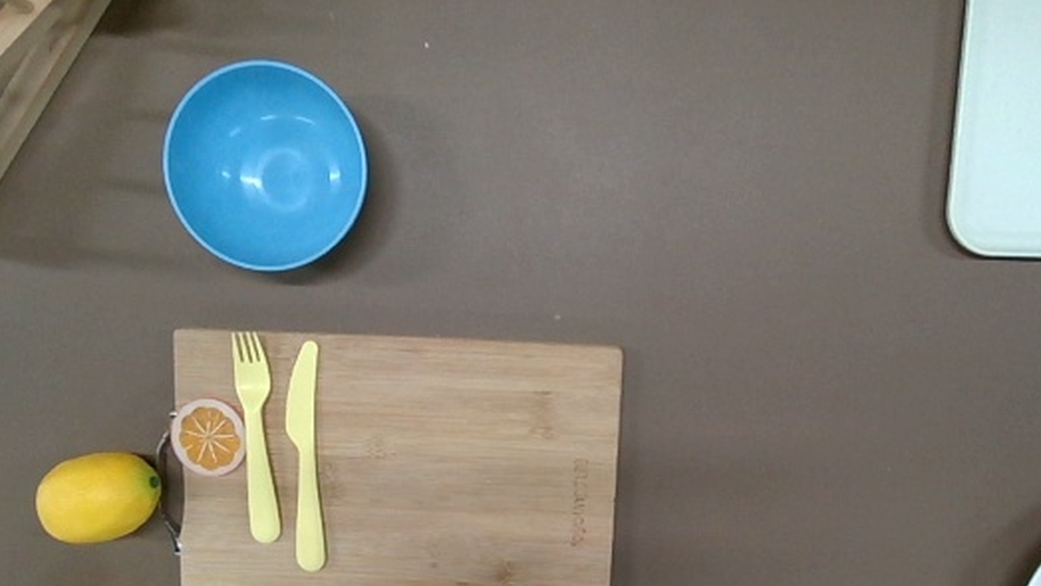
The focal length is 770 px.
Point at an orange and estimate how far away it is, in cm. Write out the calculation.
Position in the image: (207, 432)
Edges: (207, 400), (207, 475)
Size in the image = 475 − 400 = 75 px
Physical size ≈ 5.6 cm
Distance from the camera = focal length × physical size / size in the image = 770 × 5.6 / 75 = 57.5 cm
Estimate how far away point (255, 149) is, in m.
0.539
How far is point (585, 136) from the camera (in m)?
0.552
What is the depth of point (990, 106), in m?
0.547
